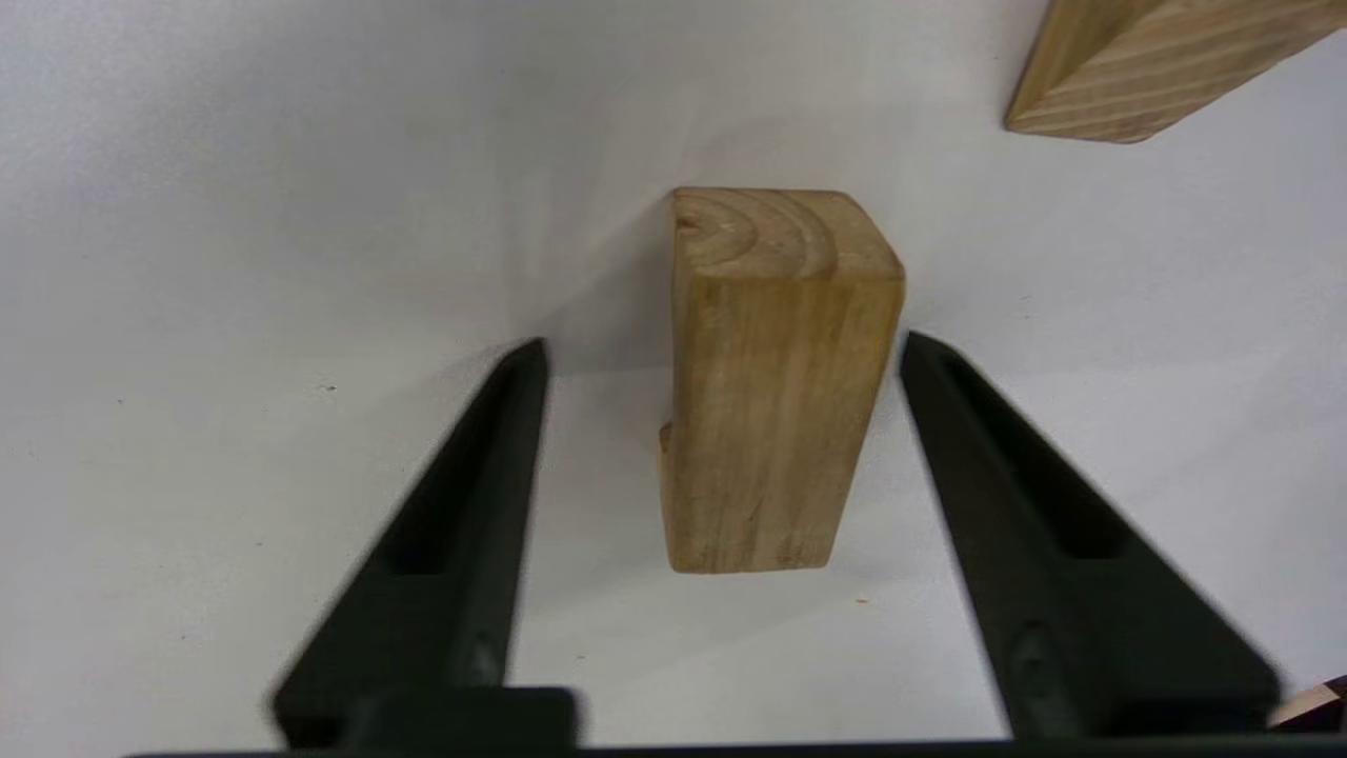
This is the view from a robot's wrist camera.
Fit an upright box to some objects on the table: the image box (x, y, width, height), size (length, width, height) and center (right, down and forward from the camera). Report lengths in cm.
wooden block: [661, 188, 244, 385]; [5.9, 3.0, 3.0]; [1.3, 0.1, 11.3] cm

